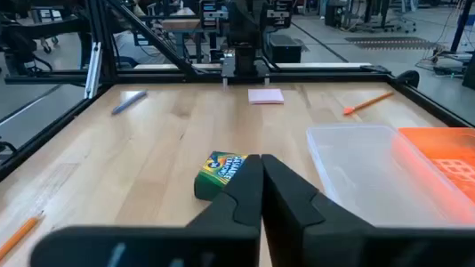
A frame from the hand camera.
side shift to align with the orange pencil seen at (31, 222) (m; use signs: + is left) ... +0.234
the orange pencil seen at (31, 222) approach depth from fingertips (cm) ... 16.4
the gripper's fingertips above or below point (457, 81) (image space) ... below
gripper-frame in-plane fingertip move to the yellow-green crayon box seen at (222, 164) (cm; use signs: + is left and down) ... (+2.2, +12.5)
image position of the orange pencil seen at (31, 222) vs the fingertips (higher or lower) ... lower
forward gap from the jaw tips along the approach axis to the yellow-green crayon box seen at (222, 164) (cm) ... 23.6
